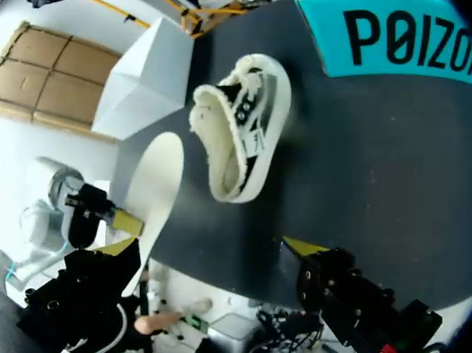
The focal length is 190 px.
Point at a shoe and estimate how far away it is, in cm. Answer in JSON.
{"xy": [241, 137], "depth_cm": 23.2}
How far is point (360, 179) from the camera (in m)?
0.19
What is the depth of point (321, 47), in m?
0.18
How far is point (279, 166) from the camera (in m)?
0.28
